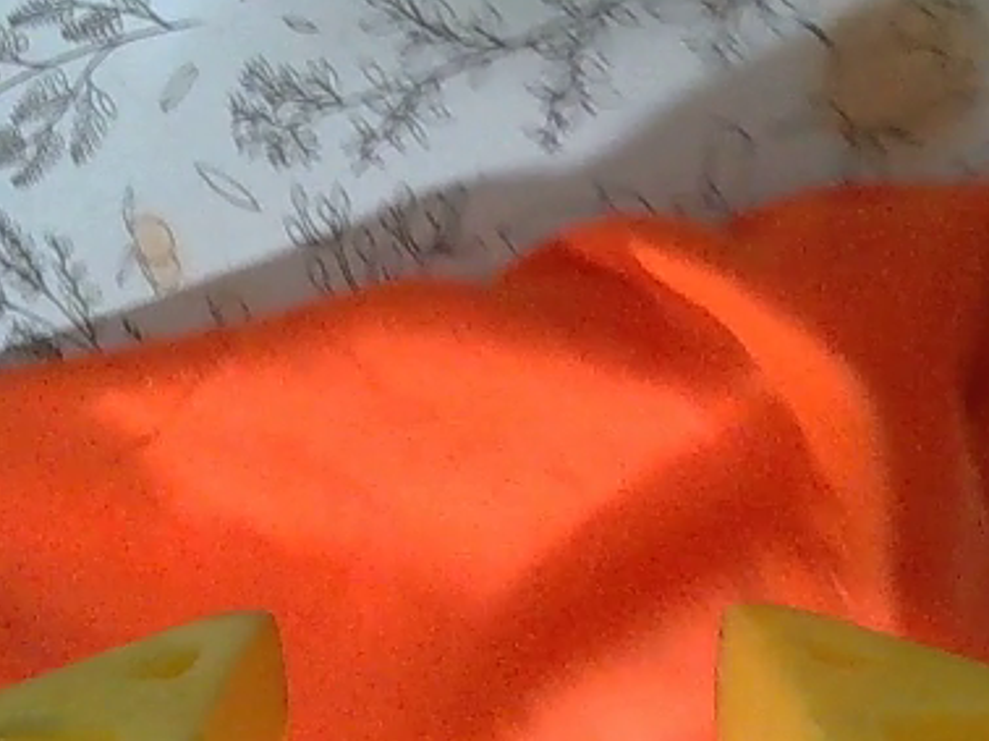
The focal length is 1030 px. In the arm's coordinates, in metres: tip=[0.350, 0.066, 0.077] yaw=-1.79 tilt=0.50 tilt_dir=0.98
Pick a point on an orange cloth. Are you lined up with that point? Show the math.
Orange cloth: pixel (495, 498)
Spot straight below the gripper: (652, 465)
Offset right in the image ≈ -0.025 m
Offset up in the image ≈ -0.013 m
Image right, in the arm's axes = (cos(yaw), sin(yaw)) = (cos(-1.79), sin(-1.79)) = (-0.217, -0.976)
Image up, in the arm's axes = (-sin(yaw), cos(yaw)) = (0.976, -0.217)
Move = offset right × image right + offset up × image up = -0.025 × (-0.217, -0.976) + (-0.013) × (0.976, -0.217) = (-0.007, 0.027) m
Goal = tip + move = (0.350, 0.066) + (-0.007, 0.027) = (0.343, 0.093) m
Length of the move = √((-0.007)² + 0.027²) = 0.028 m
Lined up (within 0.02 m)? 0.028 ≥ 0.02, so no
